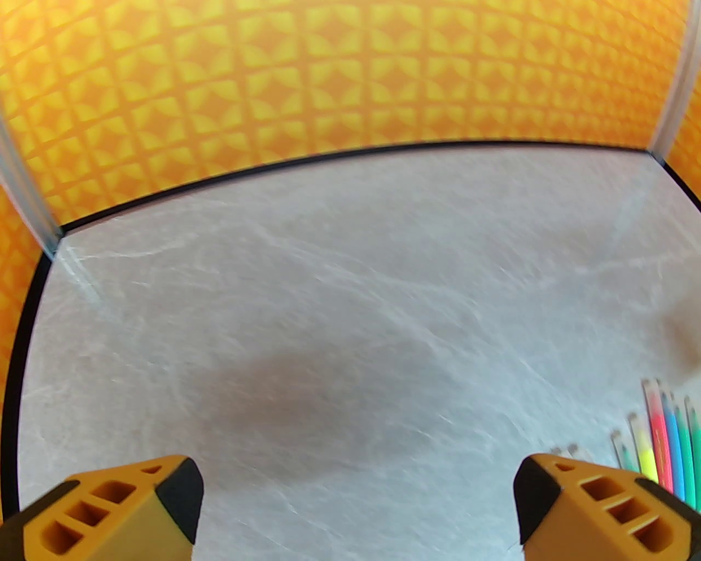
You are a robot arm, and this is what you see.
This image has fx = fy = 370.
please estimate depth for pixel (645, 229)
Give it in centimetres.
~38.4 cm
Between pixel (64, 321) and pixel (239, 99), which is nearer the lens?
Pixel (64, 321)
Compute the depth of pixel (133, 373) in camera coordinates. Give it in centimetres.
~28.8 cm
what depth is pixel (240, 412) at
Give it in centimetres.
~27.0 cm
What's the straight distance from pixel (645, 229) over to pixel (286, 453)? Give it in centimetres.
~53.4 cm
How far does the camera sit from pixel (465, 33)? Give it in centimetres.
~36.1 cm
